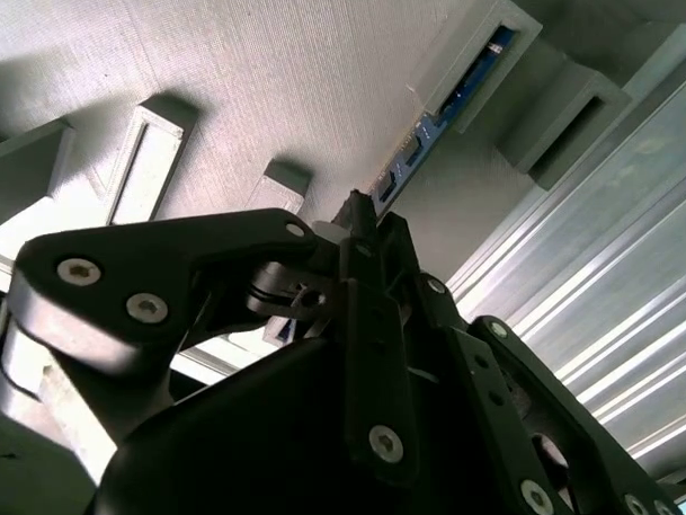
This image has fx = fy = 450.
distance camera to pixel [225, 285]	10.3 cm
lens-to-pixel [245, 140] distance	16.4 cm
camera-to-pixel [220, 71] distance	15.1 cm
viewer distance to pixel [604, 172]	17.2 cm
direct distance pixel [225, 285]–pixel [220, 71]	8.6 cm
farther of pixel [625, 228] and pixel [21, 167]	pixel [625, 228]
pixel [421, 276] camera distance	13.1 cm
